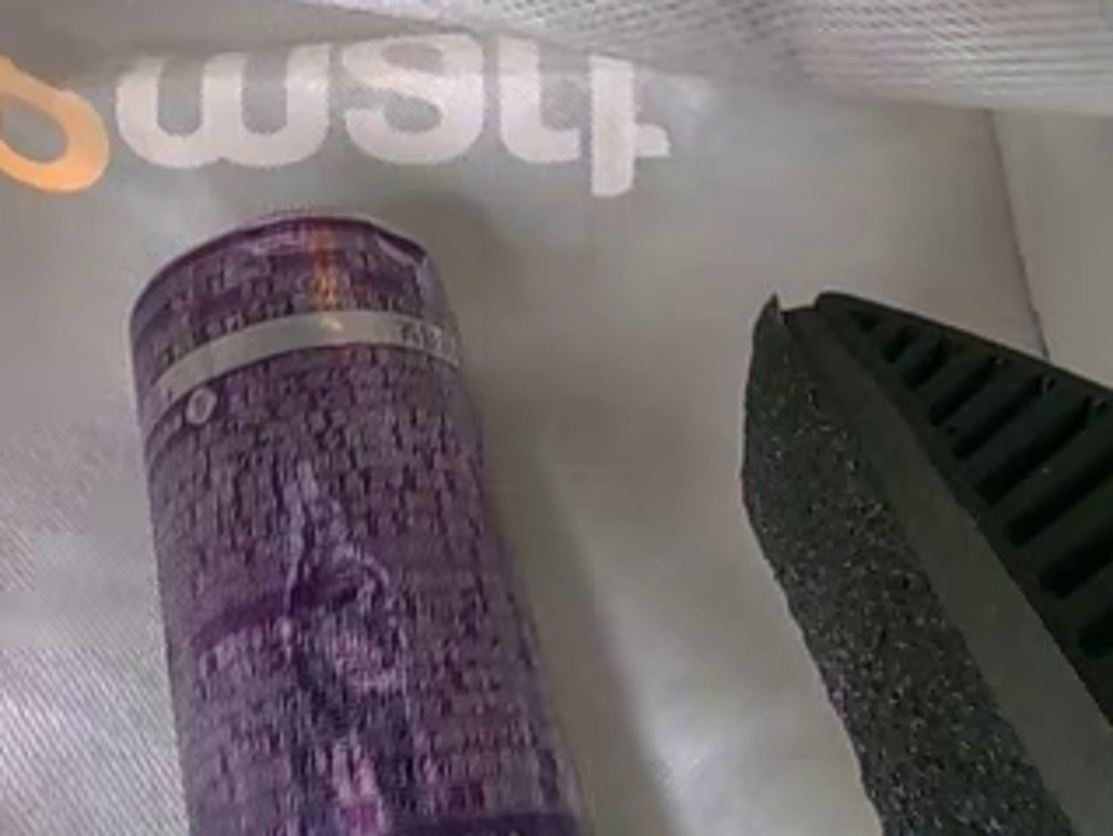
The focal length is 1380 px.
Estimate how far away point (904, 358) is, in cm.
10.0
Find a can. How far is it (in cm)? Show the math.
Pixel: (358, 641)
Edge pixels: (174, 688), (532, 648)
Size in the image = sqrt((532 - 174)^2 + (688 - 648)^2) = 360 px
Physical size ≈ 5.3 cm
Depth = focal length * physical size / size in the image = 1380 * 5.3 / 360 = 20.3 cm
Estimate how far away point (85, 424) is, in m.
0.248
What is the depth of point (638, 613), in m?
0.226
